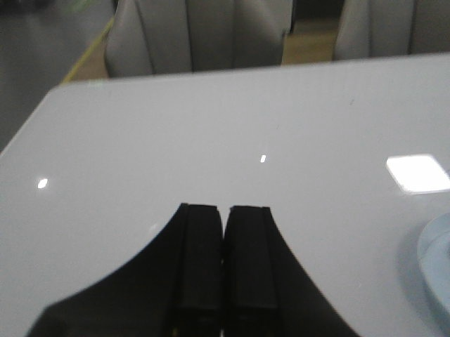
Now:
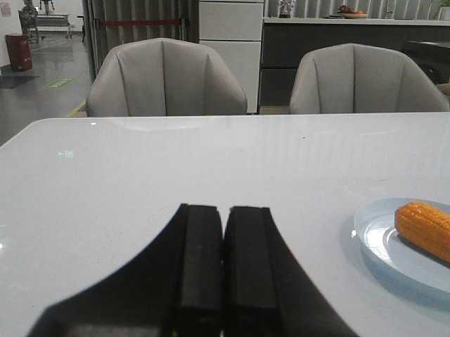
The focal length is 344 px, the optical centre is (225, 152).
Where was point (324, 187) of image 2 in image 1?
[376, 182]
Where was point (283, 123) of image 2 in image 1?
[326, 78]
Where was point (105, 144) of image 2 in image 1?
[126, 119]
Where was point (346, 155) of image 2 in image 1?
[403, 129]
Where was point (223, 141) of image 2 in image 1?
[257, 110]
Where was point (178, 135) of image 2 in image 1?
[205, 101]
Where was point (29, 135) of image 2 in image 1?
[46, 106]
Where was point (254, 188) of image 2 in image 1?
[293, 185]
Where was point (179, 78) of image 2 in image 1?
[204, 16]
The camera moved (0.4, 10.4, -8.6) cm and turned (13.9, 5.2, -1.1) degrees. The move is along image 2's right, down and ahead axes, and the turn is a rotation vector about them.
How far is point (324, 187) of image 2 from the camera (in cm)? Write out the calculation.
Match in image 1: (376, 182)
Lens distortion: small
Corrected for the turn = (376, 182) rotated by (-13.9, -5.2, 1.1) degrees = (345, 270)
Disparity in y = 270 − 187 = 83 px
Pixels from centre = 270 − 152 = 118 px
Depth = (focal length × move down − pixels from centre × move ahead) / disparity = (344 × 10.4 − 118 × (-8.6)) / 83 = (3577.6 − (-1014.8)) / 83 = 4592.4 / 83 = 55.3 cm
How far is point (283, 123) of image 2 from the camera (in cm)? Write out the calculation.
Match in image 1: (326, 78)
Lens distortion: small
Corrected for the turn = (326, 78) rotated by (-13.9, -5.2, 1.1) degrees = (292, 165)
Disparity in y = 165 − 123 = 42 px
Pixels from centre = 165 − 152 = 13 px
Depth = (focal length × move down − pixels from centre × move ahead) / disparity = (344 × 10.4 − 13 × (-8.6)) / 42 = (3577.6 − (-111.8)) / 42 = 3689.4 / 42 = 87.8 cm
